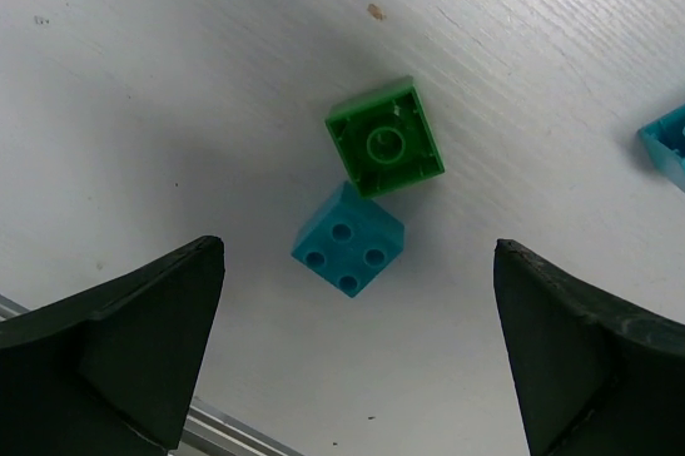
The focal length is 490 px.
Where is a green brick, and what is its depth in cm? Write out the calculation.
Position in the image: (378, 129)
Opposite edges: (366, 94), (400, 187)
Size in pixels = √((400 − 366)² + (187 − 94)²) = 99 px
Actual size ≈ 3.4 cm
Depth = focal length × actual size / size in pixels = 490 × 3.4 / 99 = 16.8 cm
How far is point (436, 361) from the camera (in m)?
0.23
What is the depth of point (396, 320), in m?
0.22
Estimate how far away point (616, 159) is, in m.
0.19
